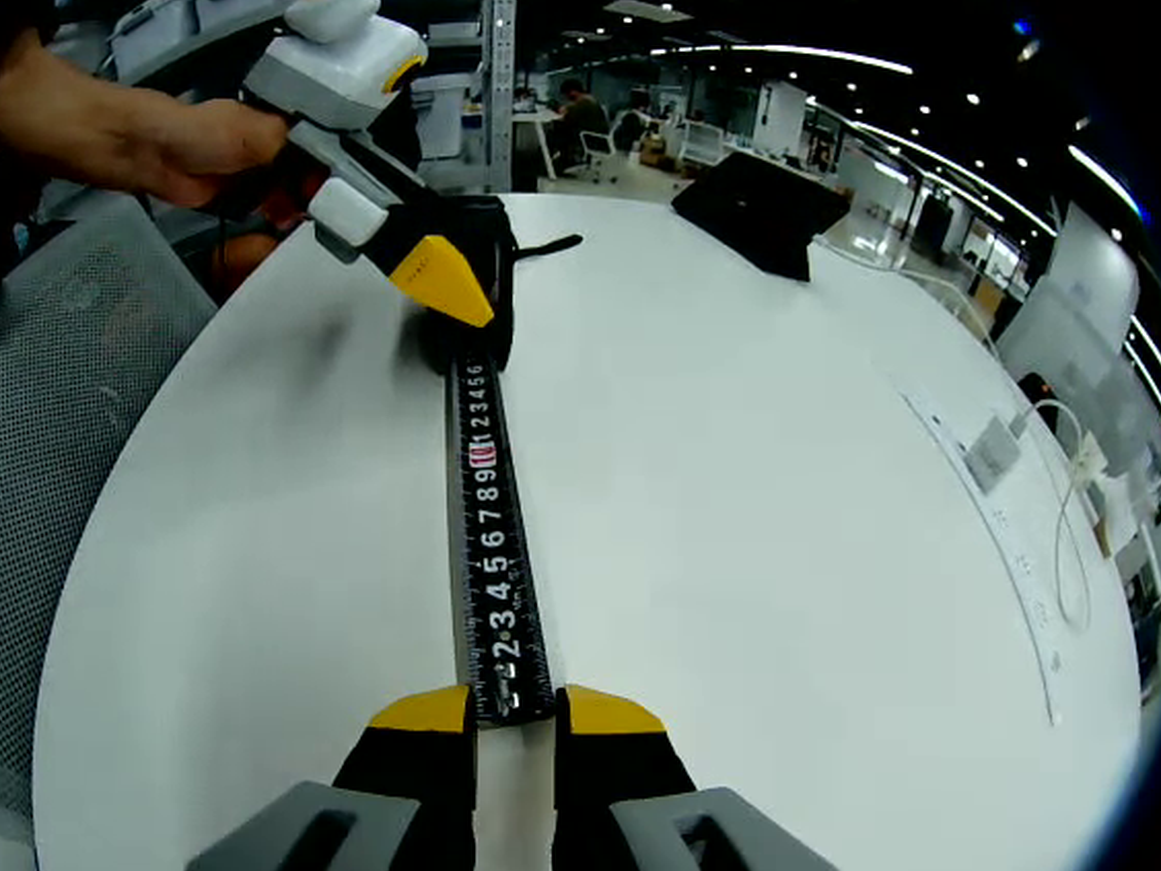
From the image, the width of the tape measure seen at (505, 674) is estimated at 2.5 centimeters.
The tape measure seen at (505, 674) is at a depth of 11.3 centimeters.
